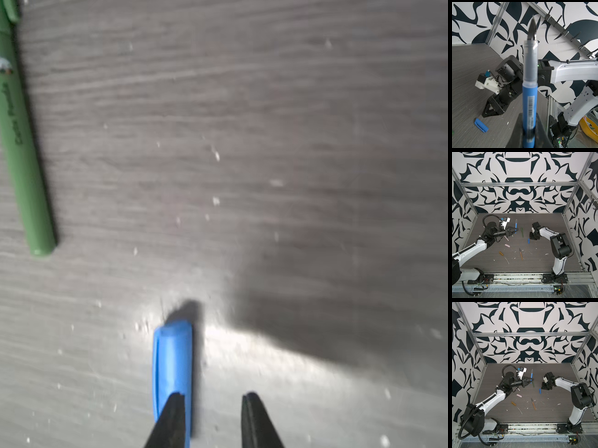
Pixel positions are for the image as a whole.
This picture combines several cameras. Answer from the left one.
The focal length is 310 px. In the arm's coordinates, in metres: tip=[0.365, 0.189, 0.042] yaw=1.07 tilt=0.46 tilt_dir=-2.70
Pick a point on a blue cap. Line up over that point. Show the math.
Blue cap: pixel (173, 358)
Spot straight below the gripper: (236, 357)
Offset right in the image ≈ -0.021 m
Offset up in the image ≈ 0.002 m
Image right, in the arm's axes = (cos(yaw), sin(yaw)) = (cos(1.07), sin(1.07)) = (0.480, 0.877)
Image up, in the arm's axes = (-sin(yaw), cos(yaw)) = (-0.877, 0.480)
Move = offset right × image right + offset up × image up = -0.021 × (0.480, 0.877) + 0.002 × (-0.877, 0.480) = (-0.012, -0.017) m
New position = tip + move = (0.365, 0.189) + (-0.012, -0.017) = (0.353, 0.172) m
Length of the move = √((-0.012)² + (-0.017)²) = 0.021 m
Lined up before the move (within 0.02 m)? 0.021 ≥ 0.02, so no
